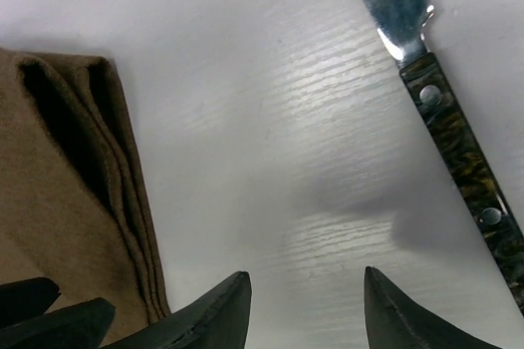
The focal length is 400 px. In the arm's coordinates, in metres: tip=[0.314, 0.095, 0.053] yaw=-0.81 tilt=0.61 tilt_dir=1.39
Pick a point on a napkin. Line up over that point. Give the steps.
Napkin: pixel (67, 185)
Going straight down, the gripper lands at: (334, 247)
Gap right in the picture: about -0.155 m
Gap up in the picture: about 0.016 m
Picture right, in the arm's axes = (cos(yaw), sin(yaw)) = (cos(-0.81), sin(-0.81)) = (0.689, -0.724)
Picture up, in the arm's axes = (-sin(yaw), cos(yaw)) = (0.724, 0.689)
Move = gap right * picture right + gap up * picture up = -0.155 * (0.689, -0.724) + 0.016 * (0.724, 0.689) = (-0.095, 0.123) m
Target = tip + move = (0.314, 0.095) + (-0.095, 0.123) = (0.219, 0.218) m
Distance to move = sqrt((-0.095)^2 + 0.123^2) = 0.155 m
Lined up before moving (within 0.02 m)? 0.155 >= 0.02, so no
